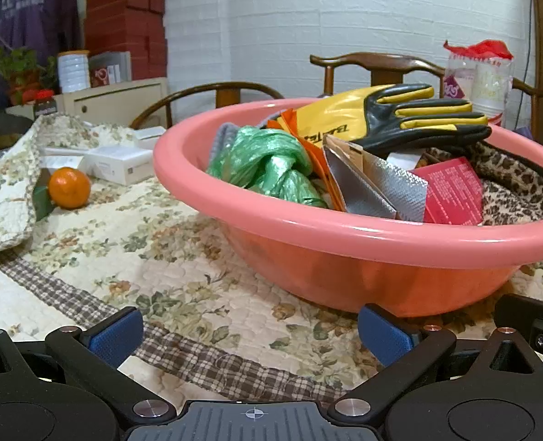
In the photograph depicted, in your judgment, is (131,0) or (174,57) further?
(174,57)

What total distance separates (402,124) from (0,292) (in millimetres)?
371

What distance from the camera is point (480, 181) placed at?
0.248 metres

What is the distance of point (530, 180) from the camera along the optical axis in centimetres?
21.0

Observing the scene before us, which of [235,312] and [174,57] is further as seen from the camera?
[174,57]

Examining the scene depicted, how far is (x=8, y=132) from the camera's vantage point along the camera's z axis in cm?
82.6

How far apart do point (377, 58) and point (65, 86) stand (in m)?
1.092

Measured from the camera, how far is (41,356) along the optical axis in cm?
7.5

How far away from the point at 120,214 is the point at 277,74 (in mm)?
1236

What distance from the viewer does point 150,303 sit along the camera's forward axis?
0.747ft

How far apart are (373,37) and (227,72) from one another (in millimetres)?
683

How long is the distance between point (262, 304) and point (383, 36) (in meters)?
1.348

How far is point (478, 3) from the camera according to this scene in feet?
3.393

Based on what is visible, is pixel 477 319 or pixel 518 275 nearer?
pixel 477 319

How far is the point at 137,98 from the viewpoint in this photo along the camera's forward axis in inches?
51.41

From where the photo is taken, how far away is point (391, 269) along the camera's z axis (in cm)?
15.0

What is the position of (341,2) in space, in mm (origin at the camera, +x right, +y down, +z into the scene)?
(297, -894, 1184)

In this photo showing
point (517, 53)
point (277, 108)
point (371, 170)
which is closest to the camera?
point (371, 170)

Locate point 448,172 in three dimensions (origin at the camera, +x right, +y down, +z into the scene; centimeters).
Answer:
(12.8, -3.5, 22.2)

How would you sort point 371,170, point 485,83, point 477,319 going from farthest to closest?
point 485,83
point 477,319
point 371,170

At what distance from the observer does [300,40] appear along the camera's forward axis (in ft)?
4.310

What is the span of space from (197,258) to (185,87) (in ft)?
4.873

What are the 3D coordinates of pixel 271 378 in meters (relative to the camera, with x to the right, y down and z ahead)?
(0.001, 0.085, 0.170)
